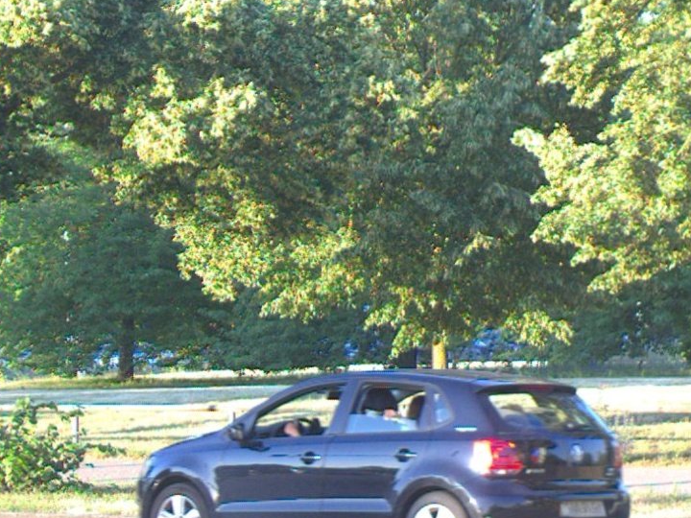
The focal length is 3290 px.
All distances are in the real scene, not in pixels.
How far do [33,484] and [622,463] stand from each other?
1235 centimetres

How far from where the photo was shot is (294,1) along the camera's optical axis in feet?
127

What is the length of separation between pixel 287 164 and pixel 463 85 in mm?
7282

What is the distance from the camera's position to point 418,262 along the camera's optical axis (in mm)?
38506

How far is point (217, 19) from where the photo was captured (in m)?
31.9

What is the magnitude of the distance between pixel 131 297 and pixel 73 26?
155ft

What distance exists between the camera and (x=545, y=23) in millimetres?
38848

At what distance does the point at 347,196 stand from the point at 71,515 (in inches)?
210

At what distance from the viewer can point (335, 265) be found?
136ft

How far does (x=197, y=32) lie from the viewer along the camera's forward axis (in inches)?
1277

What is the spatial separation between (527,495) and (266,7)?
11294 millimetres

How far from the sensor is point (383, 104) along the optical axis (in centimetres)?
3320

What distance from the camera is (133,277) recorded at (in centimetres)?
7781

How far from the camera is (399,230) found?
128ft

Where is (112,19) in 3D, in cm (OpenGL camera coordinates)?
(-225, 230, -3180)

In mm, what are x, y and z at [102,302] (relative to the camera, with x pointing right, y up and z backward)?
(-5862, -1043, -79042)

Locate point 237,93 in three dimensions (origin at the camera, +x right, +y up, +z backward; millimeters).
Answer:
(-1056, 1605, -32166)
